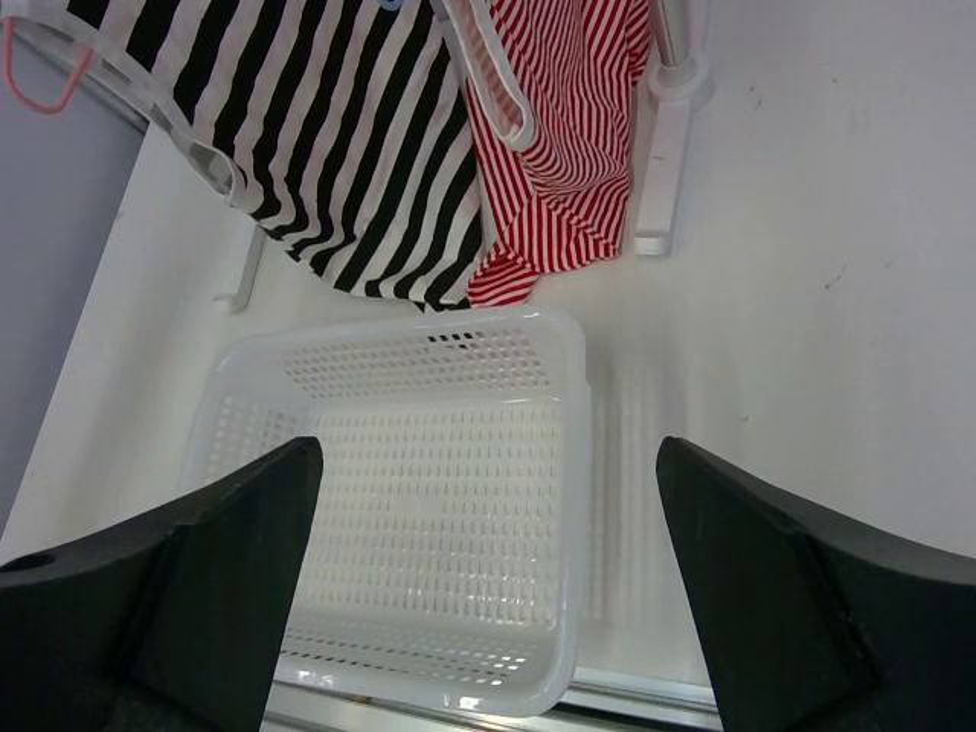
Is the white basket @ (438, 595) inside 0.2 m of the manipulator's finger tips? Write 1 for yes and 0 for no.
0
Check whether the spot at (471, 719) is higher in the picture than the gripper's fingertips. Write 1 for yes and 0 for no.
0
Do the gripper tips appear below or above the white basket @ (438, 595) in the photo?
above
